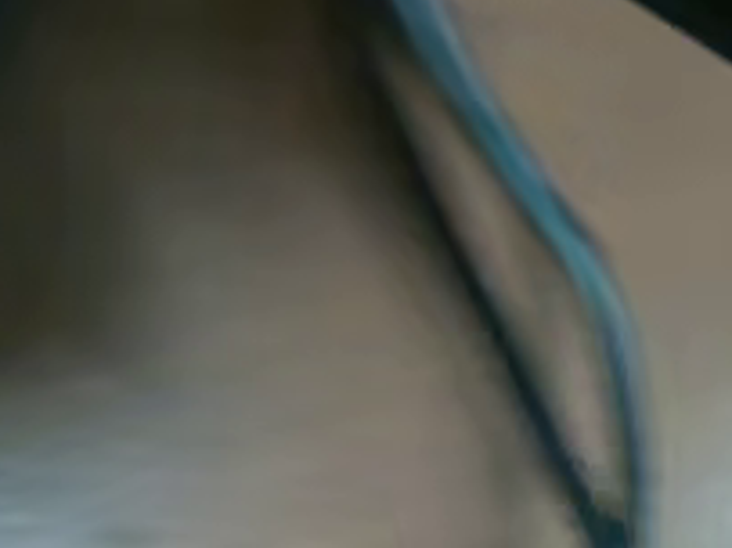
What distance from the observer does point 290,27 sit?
135 millimetres

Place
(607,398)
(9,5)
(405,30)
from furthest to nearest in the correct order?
1. (607,398)
2. (405,30)
3. (9,5)

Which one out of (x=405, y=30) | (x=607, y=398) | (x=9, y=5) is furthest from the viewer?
(x=607, y=398)

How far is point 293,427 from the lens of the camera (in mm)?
142

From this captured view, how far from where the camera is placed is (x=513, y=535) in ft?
0.54

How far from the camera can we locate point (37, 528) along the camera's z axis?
0.13m

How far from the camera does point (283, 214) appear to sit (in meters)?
0.14

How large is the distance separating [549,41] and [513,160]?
17mm

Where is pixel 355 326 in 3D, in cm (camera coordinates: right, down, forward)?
(-0.1, 0.6, 14.5)

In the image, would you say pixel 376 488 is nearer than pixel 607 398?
Yes

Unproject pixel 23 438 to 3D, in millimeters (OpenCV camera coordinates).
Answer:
(-33, 16, 125)

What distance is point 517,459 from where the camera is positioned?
16.2cm

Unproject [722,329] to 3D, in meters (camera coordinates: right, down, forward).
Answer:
(0.058, 0.009, 0.183)

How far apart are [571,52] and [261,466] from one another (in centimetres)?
6.8

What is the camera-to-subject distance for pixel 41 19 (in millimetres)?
121

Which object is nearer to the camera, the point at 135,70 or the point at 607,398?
the point at 135,70

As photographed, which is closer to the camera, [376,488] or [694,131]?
[376,488]

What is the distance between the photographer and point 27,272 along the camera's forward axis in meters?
0.12

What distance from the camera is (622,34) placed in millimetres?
163

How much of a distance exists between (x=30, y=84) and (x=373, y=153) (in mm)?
39

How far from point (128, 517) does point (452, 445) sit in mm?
43

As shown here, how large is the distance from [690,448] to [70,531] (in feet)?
0.32
